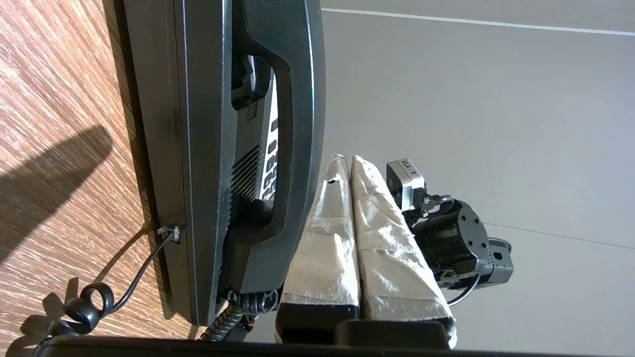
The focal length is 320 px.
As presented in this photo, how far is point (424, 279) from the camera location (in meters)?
0.075

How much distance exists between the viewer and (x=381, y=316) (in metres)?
0.068

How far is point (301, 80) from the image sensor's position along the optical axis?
15.8 centimetres

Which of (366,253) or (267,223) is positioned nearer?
(366,253)

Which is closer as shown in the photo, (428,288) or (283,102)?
(428,288)

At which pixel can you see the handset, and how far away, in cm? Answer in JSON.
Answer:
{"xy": [292, 124], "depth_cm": 16.6}

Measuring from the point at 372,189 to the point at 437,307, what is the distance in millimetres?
46

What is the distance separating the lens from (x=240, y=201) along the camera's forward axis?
20.2 cm

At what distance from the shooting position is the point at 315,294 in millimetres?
70

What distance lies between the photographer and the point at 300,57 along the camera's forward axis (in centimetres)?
15.3

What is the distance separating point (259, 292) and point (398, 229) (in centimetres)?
16.0

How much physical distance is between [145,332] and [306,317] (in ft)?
0.682

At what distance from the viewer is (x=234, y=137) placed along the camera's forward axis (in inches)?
6.61

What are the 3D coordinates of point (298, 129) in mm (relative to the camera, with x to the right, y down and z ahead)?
(-11, -27, 167)

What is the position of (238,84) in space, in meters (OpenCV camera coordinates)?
(-0.045, -0.055, 0.180)

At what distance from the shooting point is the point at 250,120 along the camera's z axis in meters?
0.192

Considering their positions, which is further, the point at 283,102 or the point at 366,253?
the point at 283,102

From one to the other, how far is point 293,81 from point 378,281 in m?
0.113
